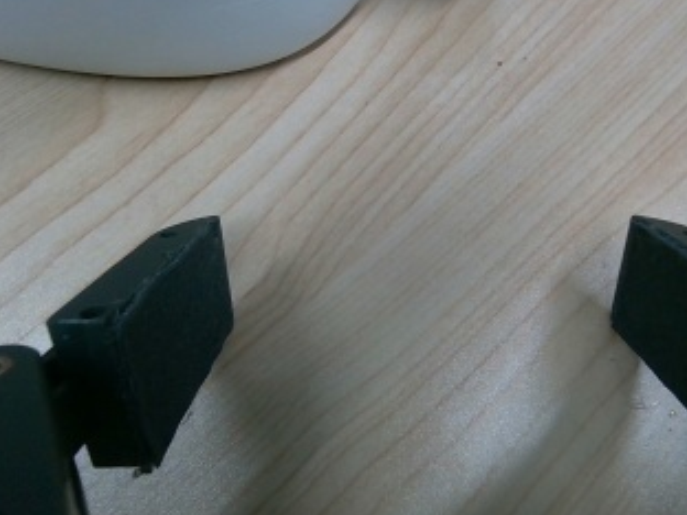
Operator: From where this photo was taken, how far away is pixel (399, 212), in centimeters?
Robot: 11 cm, roughly.
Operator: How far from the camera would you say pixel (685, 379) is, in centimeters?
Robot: About 7 cm.
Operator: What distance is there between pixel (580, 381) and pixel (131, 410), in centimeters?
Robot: Straight line: 8 cm.
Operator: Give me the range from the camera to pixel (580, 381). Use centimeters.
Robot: Looks like 9 cm.
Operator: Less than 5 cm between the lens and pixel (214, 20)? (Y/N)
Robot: N.
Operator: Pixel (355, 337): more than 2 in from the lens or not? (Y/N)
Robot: Y.
